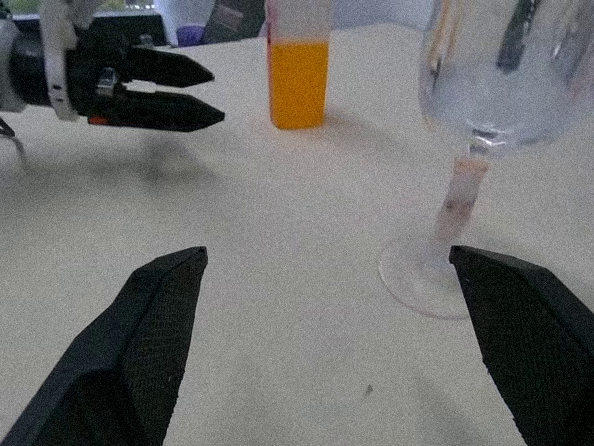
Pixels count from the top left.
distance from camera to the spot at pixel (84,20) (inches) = 9
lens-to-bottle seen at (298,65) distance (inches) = 13
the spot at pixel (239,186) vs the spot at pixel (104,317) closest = spot at pixel (104,317)
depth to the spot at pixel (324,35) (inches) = 13
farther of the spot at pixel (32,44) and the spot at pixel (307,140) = spot at pixel (307,140)
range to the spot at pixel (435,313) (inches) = 8
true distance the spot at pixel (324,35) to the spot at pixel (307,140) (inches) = 4
